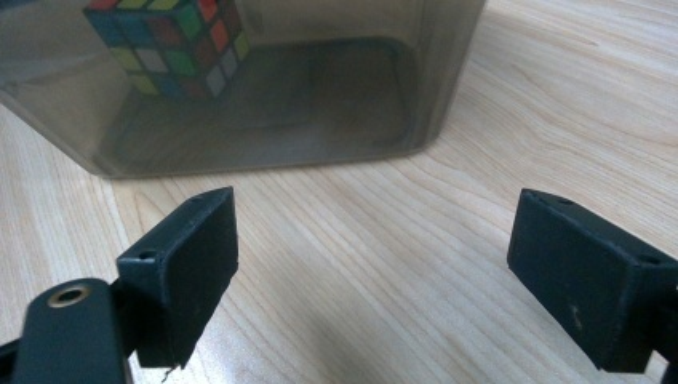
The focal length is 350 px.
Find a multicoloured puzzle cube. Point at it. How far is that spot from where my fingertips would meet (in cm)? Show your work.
Where the fingertips would meet: pixel (365, 218), depth ~ 11.2 cm
Multicoloured puzzle cube: pixel (175, 40), depth ~ 11.5 cm
Forward = object depth - fingertip depth = 11.5 - 11.2 = 0.3 cm
Right of the fingertips ~ -6.3 cm
Down from the fingertips ~ -5.9 cm
Total distance = sqrt(forward**2 + right**2 + down**2) = sqrt(0.3**2 + (-6.3)**2 + (-5.9)**2) = 8.6 cm
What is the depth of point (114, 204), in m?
0.17
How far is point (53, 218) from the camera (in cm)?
17.2
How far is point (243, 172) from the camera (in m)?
0.18
